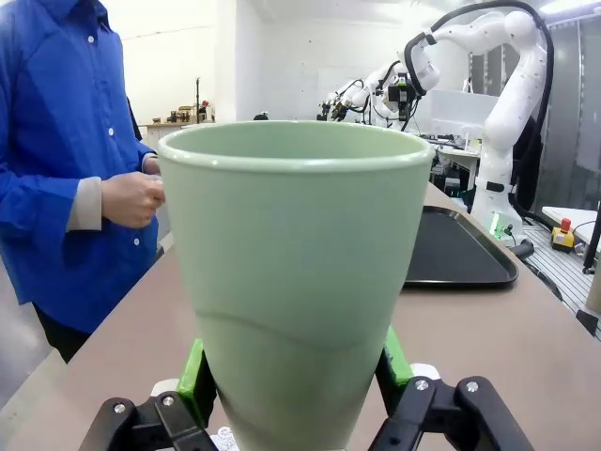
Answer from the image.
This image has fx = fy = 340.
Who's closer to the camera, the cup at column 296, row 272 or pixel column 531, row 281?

That would be the cup at column 296, row 272.

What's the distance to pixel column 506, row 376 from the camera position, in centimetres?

It's about 26.7 cm away.

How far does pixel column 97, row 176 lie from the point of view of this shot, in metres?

Roughly 0.484 m from the viewpoint.

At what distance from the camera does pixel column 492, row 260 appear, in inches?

19.4 in.

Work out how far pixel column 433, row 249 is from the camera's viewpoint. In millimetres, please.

Depth: 534 mm.

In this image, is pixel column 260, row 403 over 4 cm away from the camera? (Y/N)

Y.

